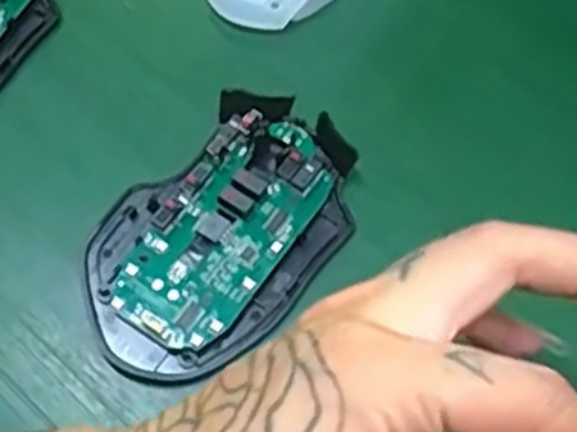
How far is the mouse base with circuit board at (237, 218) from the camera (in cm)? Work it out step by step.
Edge pixels: (333, 122), (106, 358)
Physical size ~ 11.9 cm
Size in the image = sqrt((333 - 106)**2 + (358 - 122)**2) = 327 px
Focal length ~ 870 px
Depth = focal length * physical size / size in the image = 870 * 11.9 / 327 = 31.7 cm
